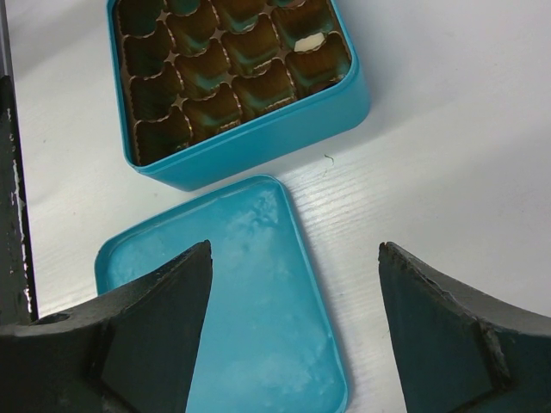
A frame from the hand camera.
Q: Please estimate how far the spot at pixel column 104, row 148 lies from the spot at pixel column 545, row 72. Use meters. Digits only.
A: 0.377
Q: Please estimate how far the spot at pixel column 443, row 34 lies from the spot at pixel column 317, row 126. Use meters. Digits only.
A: 0.122
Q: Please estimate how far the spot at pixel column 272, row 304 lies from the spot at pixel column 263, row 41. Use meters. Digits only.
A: 0.203
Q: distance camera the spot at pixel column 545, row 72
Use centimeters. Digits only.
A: 24.2
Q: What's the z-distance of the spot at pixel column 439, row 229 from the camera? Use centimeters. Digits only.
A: 24.6
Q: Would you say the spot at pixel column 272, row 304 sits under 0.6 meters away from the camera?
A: Yes
